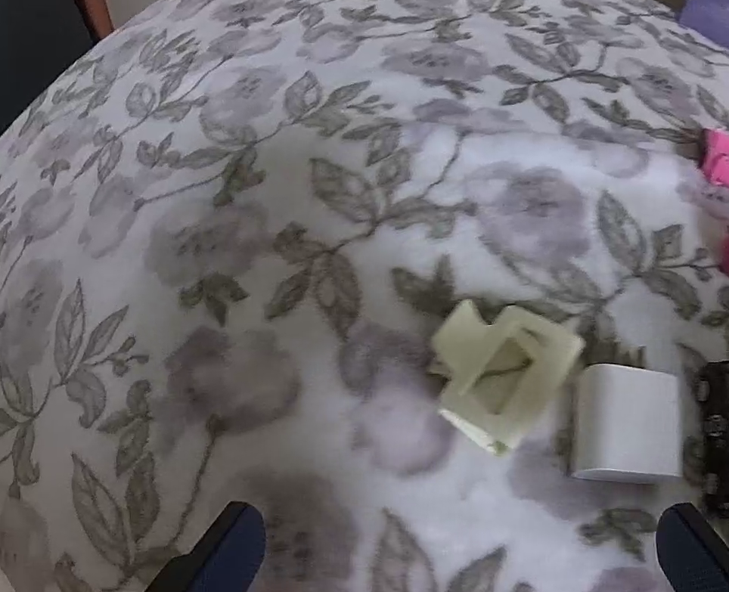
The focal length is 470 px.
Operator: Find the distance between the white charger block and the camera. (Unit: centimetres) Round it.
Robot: Looks like 14 cm.
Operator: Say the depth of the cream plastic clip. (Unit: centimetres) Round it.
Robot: Looks like 16 cm.
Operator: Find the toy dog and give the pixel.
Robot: I can't see the toy dog here.
